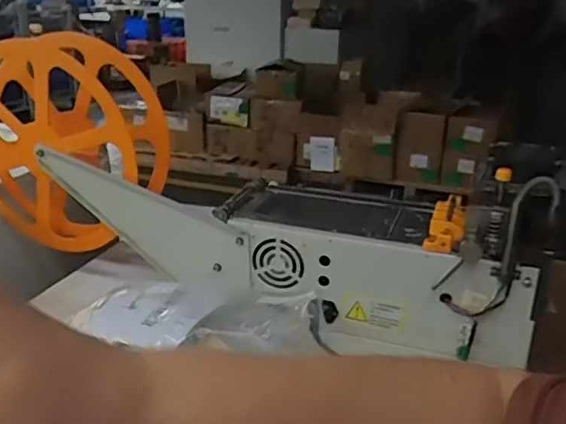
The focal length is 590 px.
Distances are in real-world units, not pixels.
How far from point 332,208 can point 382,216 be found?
0.077m

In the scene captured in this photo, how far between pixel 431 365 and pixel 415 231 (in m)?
0.478

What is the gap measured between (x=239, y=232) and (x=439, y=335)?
0.292 metres

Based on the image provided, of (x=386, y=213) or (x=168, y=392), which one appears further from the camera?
(x=386, y=213)

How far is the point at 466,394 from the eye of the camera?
0.300 metres

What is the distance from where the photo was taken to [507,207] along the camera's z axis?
67.9 cm

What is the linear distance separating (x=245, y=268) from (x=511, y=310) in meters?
0.343

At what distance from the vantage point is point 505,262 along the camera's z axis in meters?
0.702

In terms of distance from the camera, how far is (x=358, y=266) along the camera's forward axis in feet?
2.501

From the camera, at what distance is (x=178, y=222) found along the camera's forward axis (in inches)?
32.39

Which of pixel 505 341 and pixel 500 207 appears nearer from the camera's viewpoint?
pixel 500 207

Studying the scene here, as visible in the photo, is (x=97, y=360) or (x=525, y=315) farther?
(x=525, y=315)

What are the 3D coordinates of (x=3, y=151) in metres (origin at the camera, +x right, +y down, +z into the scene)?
(-0.467, -0.102, 0.973)

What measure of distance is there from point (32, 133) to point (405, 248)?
57.6 centimetres

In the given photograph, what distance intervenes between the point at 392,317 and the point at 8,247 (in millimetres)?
814

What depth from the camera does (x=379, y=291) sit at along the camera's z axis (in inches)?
30.15

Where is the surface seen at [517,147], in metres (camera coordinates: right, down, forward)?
(0.300, -0.083, 0.767)

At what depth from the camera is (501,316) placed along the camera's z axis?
0.722m

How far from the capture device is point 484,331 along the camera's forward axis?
2.437 feet

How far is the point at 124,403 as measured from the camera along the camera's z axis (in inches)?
8.16

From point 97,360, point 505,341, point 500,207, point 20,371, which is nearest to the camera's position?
point 20,371

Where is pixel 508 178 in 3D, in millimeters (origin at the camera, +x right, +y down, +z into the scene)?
(258, -39, 684)

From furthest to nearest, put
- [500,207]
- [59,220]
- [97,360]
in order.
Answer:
[59,220] → [500,207] → [97,360]
